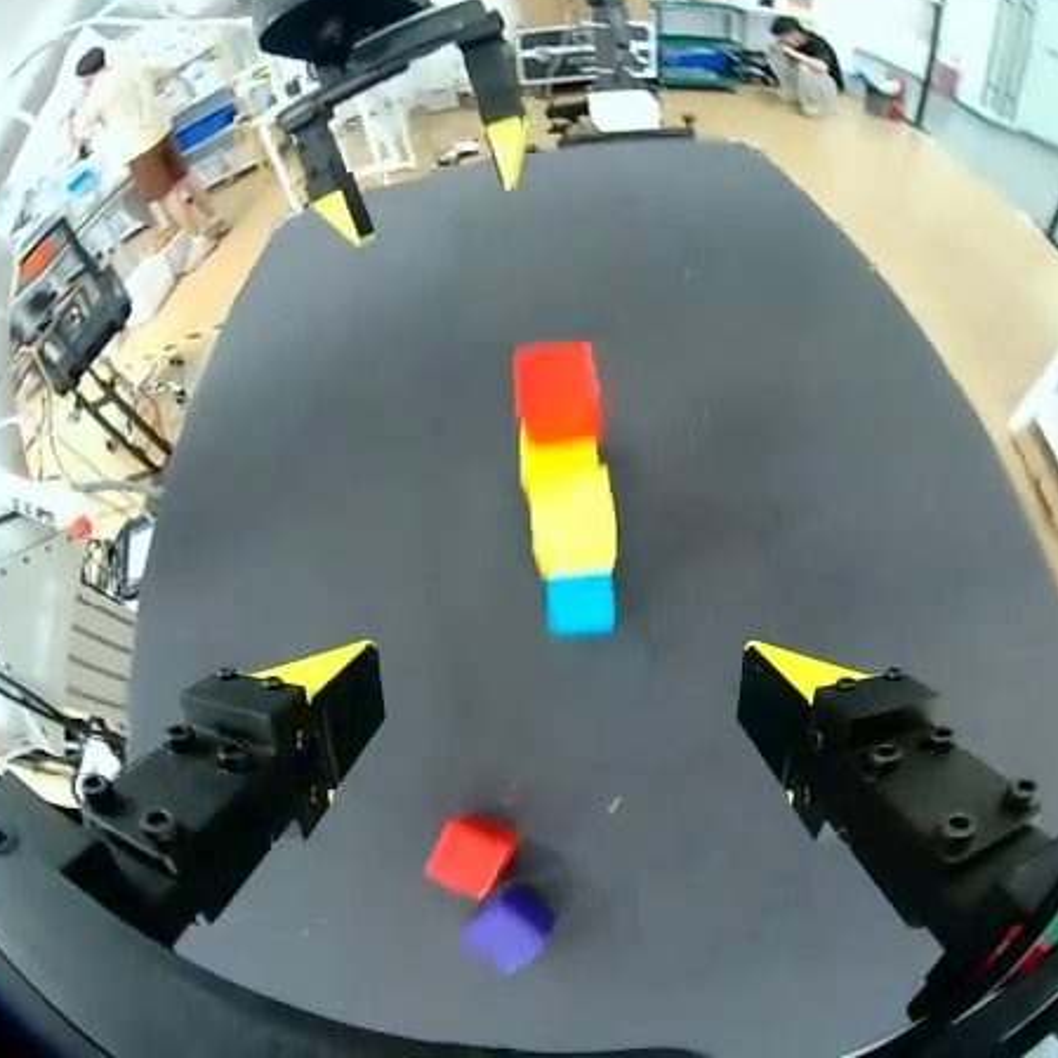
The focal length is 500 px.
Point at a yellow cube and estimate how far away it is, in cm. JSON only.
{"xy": [571, 505], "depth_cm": 19.1}
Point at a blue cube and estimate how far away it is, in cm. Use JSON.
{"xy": [580, 604], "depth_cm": 23.0}
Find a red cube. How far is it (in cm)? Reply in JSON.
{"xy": [472, 856], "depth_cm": 16.9}
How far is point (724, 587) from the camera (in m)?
0.257
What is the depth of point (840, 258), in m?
0.403
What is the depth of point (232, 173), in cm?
292.5
